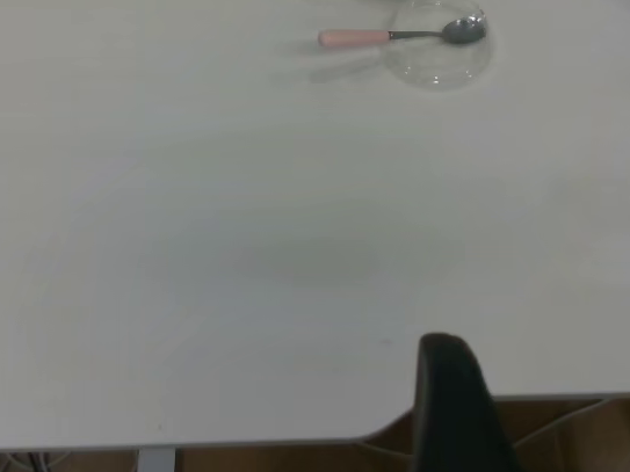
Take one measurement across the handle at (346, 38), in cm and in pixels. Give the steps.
Actual size ~ 5.6 cm
Opposite edges: (318, 38), (389, 38)
Size in the image = 389 - 318 = 71 px
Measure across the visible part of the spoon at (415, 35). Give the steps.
Actual size ~ 13.1 cm
Opposite edges: (321, 45), (485, 28)
Size in the image = sqrt((485 - 321)**2 + (45 - 28)**2) = 165 px
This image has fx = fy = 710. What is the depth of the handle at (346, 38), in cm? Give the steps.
Depth = focal length * actual size / size in the image = 710 * 5.6 / 71 = 56.0 cm
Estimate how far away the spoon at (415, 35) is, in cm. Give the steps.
Depth = focal length * actual size / size in the image = 710 * 13.1 / 165 = 56.4 cm
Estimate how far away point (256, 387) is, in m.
0.448
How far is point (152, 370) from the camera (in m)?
0.453
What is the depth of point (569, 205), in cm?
50.2
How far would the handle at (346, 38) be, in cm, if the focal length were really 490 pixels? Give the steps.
Depth = focal length * actual size / size in the image = 490 * 5.6 / 71 = 38.6 cm
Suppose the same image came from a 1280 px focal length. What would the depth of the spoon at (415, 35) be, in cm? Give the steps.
Depth = focal length * actual size / size in the image = 1280 * 13.1 / 165 = 101.6 cm
